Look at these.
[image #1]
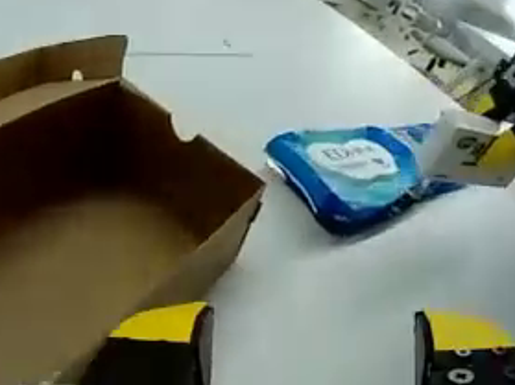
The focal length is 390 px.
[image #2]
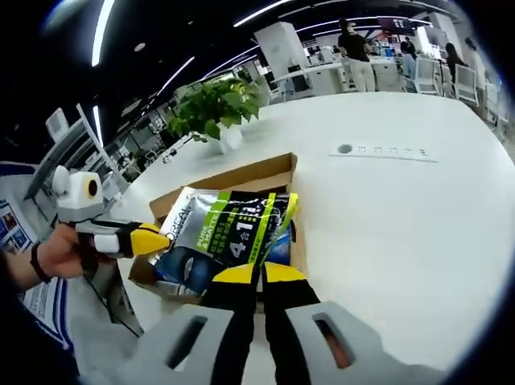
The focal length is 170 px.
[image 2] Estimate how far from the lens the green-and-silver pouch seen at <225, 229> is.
It's roughly 0.159 m from the lens.
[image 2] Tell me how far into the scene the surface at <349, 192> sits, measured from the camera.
Approximately 0.277 m.
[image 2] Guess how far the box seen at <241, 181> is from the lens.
Its depth is about 0.405 m.
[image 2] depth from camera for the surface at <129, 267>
Approximately 0.370 m.
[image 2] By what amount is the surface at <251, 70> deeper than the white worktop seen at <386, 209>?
Approximately 4.608 m.
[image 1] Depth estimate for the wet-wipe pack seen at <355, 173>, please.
I'd say 0.373 m.
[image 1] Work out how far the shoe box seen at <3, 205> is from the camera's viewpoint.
About 0.253 m from the camera.
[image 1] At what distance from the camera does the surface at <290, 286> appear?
0.314 m, roughly.
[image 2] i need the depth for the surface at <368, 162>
The surface at <368, 162> sits about 0.308 m away.
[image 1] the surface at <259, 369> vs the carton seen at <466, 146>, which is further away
The more distant is the carton seen at <466, 146>.
